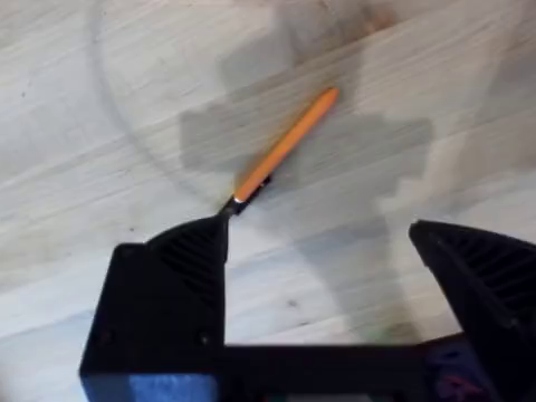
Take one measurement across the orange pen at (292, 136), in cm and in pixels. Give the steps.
Real size ≈ 11.7 cm
Edges: (231, 208), (335, 88)
Apparent size = √((335 − 231)² + (208 − 88)²) = 159 px
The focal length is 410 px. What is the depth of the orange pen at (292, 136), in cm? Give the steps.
Depth = focal length × real size ÷ apparent size = 410 × 11.7 ÷ 159 = 30.2 cm
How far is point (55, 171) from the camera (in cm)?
32.8
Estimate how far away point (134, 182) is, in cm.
32.8
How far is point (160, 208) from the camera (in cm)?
33.6
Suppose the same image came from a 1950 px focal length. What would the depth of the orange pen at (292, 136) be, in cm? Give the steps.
Depth = focal length × real size ÷ apparent size = 1950 × 11.7 ÷ 159 = 143.5 cm
